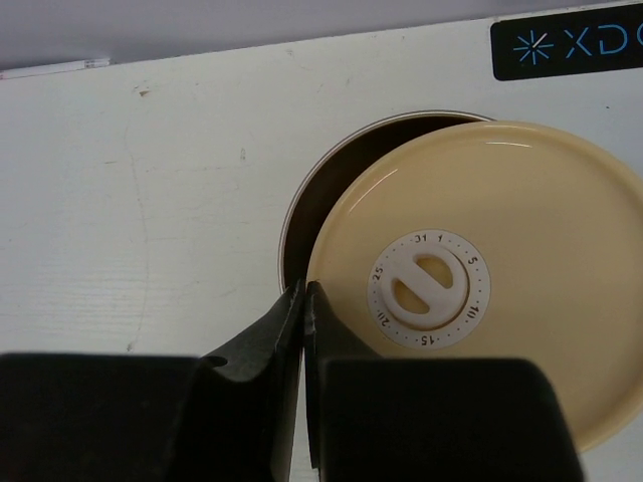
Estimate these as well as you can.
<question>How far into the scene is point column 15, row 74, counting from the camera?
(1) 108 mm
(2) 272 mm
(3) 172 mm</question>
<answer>(2)</answer>
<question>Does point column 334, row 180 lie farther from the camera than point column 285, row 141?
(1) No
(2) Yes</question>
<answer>(1)</answer>
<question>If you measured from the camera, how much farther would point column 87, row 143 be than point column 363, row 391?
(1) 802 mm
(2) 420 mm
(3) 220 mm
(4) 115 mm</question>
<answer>(3)</answer>
